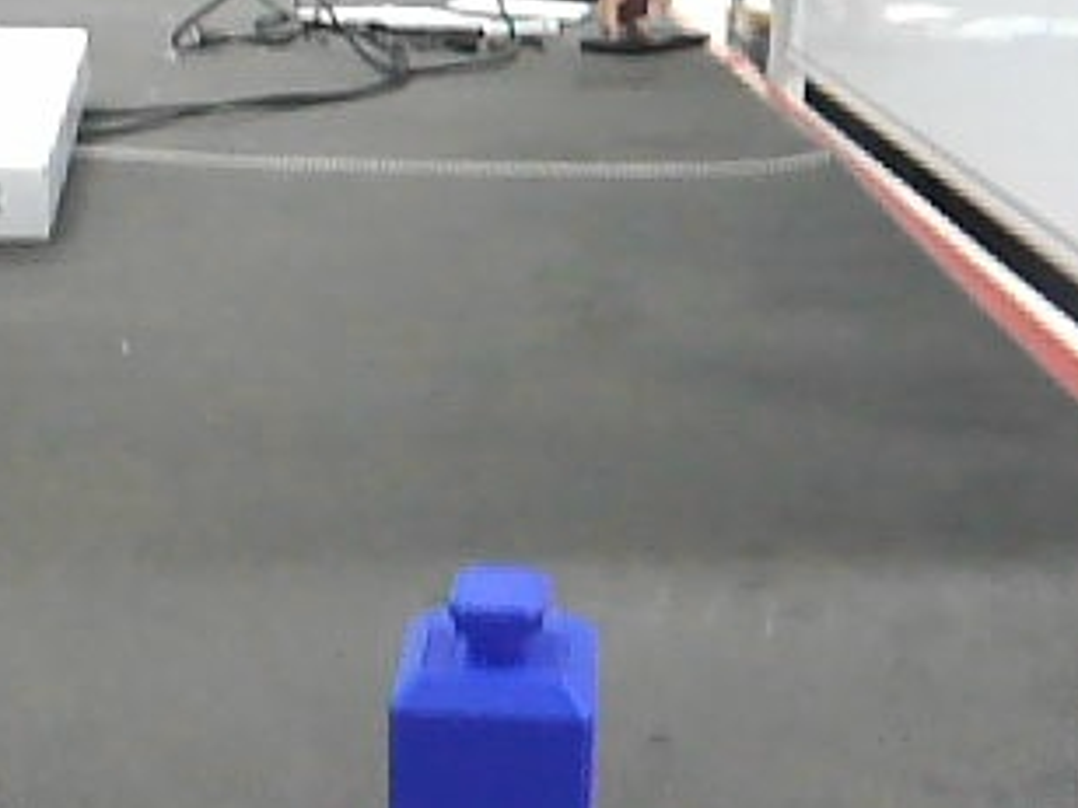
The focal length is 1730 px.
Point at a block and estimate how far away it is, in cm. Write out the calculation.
Location: (495, 739)
Edges: (390, 741), (596, 741)
Apparent span = 596 − 390 = 206 px
Real span ≈ 4.6 cm
Distance = focal length × real span / apparent span = 1730 × 4.6 / 206 = 38.6 cm
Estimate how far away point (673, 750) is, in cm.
51.7
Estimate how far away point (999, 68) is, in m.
1.082
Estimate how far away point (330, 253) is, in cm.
105.9
